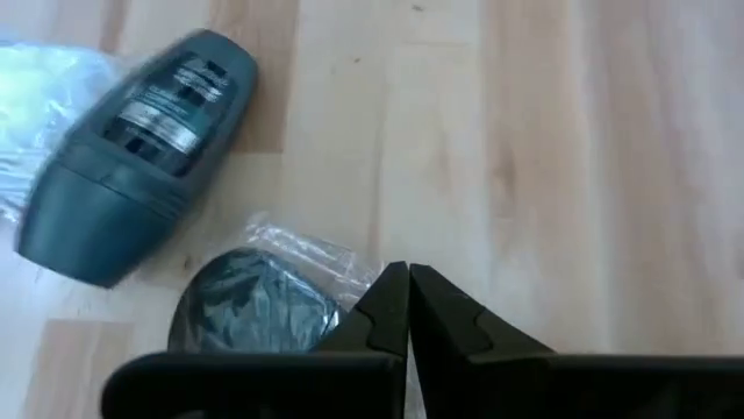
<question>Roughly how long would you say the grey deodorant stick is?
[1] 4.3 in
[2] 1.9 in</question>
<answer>[1]</answer>
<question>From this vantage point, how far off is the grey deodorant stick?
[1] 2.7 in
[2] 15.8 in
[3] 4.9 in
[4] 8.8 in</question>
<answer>[3]</answer>
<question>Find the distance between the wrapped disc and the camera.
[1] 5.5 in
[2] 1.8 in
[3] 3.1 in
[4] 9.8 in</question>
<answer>[1]</answer>
